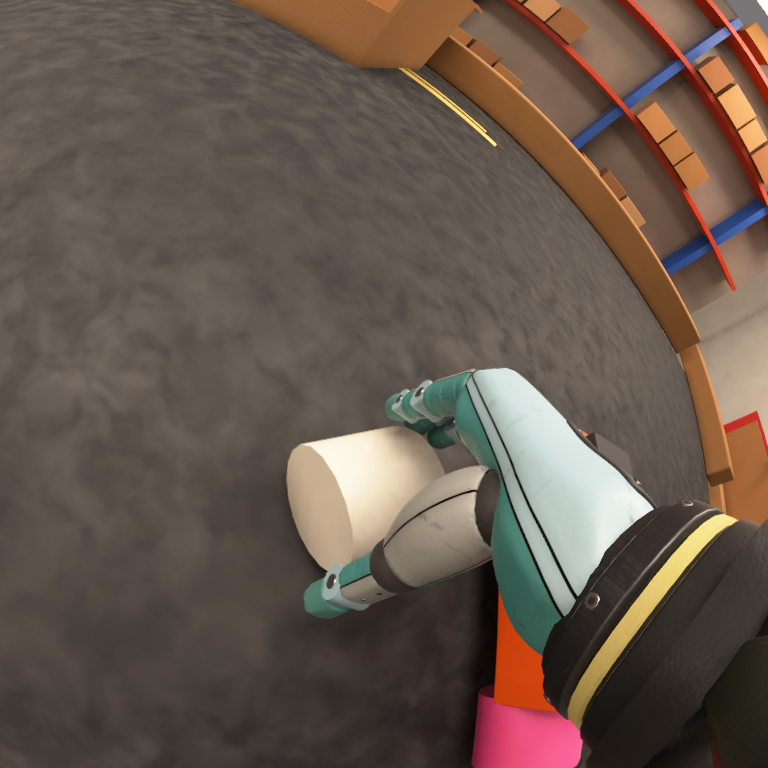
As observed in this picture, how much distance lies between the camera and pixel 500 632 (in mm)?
222

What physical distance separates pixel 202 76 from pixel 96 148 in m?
0.235

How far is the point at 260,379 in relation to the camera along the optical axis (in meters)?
0.246

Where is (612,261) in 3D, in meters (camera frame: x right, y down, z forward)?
(0.894, -0.479, 1.198)

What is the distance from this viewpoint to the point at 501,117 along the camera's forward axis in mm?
1098

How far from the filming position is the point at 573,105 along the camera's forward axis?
180.1 cm

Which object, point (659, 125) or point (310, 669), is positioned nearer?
point (310, 669)

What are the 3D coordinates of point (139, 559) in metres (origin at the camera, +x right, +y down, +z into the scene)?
(-0.136, 0.098, 0.158)

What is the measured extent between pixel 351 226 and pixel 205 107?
249mm

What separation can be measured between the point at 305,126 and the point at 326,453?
0.449 metres

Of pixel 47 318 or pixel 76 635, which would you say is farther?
pixel 47 318

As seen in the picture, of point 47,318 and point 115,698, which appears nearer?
point 115,698

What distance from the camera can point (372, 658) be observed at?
205 millimetres

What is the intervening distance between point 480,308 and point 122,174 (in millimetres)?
419

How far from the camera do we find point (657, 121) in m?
1.432

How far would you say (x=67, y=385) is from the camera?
16.6cm

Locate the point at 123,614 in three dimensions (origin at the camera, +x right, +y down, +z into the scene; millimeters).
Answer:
(-143, 127, 139)

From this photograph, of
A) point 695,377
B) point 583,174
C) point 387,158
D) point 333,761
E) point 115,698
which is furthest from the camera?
point 695,377

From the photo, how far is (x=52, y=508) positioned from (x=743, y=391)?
4.205m

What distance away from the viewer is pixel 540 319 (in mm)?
535

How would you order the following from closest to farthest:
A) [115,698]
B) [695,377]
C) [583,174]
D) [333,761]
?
1. [115,698]
2. [333,761]
3. [583,174]
4. [695,377]

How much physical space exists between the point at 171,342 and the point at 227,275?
74mm

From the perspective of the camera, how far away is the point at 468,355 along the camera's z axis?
388mm
